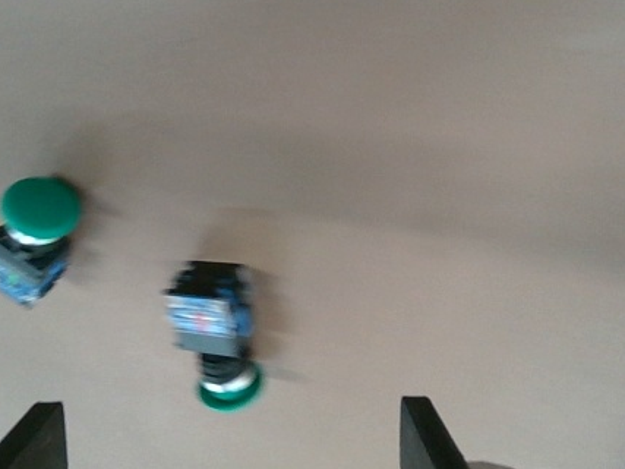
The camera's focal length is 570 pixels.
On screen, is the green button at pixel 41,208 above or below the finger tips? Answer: above
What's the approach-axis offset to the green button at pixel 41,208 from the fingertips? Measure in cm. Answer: 12.6 cm
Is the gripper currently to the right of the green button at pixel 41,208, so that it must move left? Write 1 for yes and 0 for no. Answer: 1
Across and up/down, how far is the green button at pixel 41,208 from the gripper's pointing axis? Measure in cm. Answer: 10.6 cm to the left; 4.5 cm up
